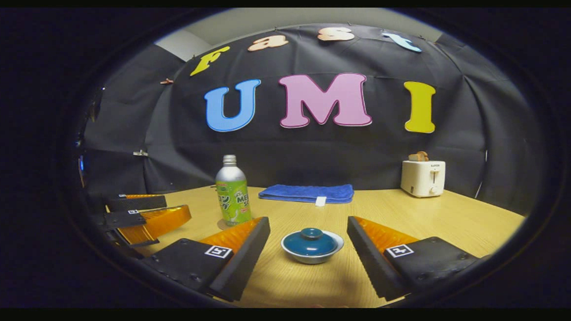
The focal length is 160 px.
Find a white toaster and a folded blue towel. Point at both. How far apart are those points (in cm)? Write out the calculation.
White toaster: at (423, 177), depth: about 44.3 cm
Folded blue towel: at (308, 193), depth: about 59.8 cm
Offset across the image: about 42.0 cm
Depth offset = 59.8 - 44.3 = 15.5 cm
Total distance = sqrt(offset across the image^2 + depth offset^2) = sqrt(42.0^2 + 15.5^2) = 44.8 cm
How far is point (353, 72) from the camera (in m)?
0.555
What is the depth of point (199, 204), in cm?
41.7
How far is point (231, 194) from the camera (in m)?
0.258
